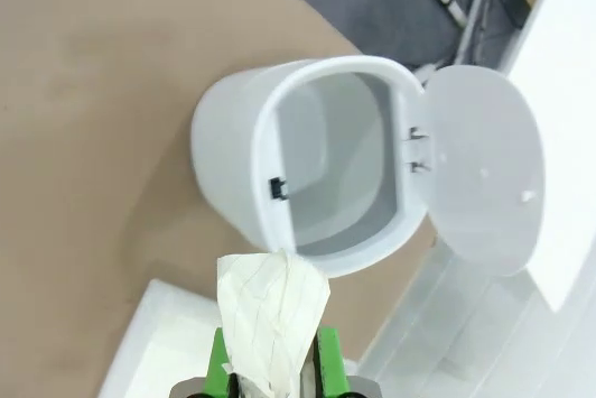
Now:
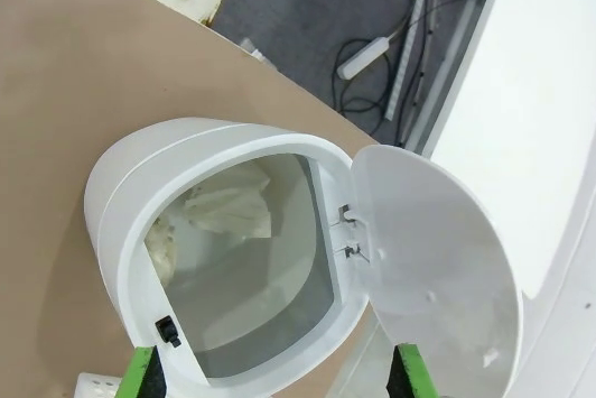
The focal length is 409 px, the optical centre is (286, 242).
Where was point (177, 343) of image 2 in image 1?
[283, 198]
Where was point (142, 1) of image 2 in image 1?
out of view
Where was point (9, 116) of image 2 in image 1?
[141, 37]
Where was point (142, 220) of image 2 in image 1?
[280, 88]
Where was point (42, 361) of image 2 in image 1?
[118, 260]
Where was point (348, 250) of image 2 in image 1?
[414, 164]
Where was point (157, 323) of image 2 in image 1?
[271, 180]
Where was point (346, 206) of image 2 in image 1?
[415, 128]
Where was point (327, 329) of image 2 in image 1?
[392, 230]
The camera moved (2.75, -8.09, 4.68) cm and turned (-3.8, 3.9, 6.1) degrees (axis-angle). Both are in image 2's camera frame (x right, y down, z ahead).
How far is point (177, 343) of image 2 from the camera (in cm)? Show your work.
Match in image 1: (283, 198)
Lens distortion: small
Without the rotation = (283, 198) rotated by (3.8, -3.9, -6.1) degrees = (249, 172)
Shift in y = 172 - 343 = -171 px
Pixels from centre = 172 - 242 = -70 px
Depth = (focal length × move down - pixels from centre × move ahead) / shift = (409 × (-8.09) - (-70) × 4.68) / (-171) = (-3308.81 - (-327.6)) / (-171) = -2981.21 / (-171) = 17.4 cm
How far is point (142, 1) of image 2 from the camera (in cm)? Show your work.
Match in image 1: out of view, so can't triangulate
Depth ≈ 22.5 cm
